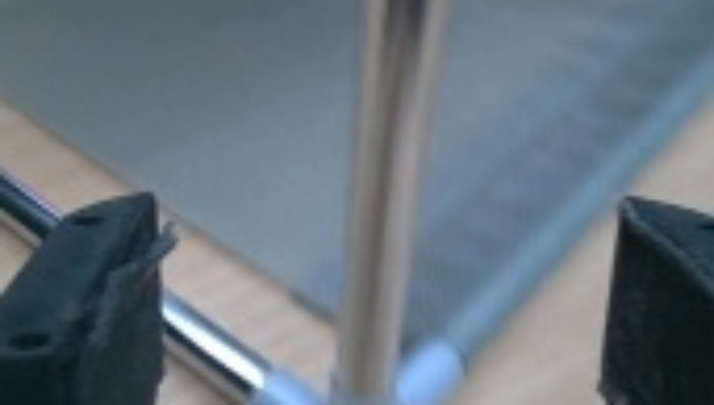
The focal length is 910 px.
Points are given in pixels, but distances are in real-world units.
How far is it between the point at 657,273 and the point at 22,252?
0.16m

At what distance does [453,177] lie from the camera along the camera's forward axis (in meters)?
0.24

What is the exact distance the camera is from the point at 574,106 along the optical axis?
0.27 m

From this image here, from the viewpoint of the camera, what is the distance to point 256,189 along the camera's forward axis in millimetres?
228

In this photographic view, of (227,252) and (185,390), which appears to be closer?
(185,390)

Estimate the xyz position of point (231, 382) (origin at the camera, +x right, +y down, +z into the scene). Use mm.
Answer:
(-25, 36, 180)

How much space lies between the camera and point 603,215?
0.23 m

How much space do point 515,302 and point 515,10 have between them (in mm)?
131

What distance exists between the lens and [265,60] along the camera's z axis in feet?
0.89

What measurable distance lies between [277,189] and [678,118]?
0.12m

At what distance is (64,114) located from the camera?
24.6 centimetres

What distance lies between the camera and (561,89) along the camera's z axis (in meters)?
0.27

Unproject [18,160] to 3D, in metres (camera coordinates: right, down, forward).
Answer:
(-0.088, -0.011, 0.230)

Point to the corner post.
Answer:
(402, 89)

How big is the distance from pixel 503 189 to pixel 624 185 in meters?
0.03

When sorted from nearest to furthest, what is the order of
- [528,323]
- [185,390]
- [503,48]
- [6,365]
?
1. [6,365]
2. [185,390]
3. [528,323]
4. [503,48]

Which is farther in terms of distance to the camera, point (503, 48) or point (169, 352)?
point (503, 48)

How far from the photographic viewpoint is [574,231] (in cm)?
22.5
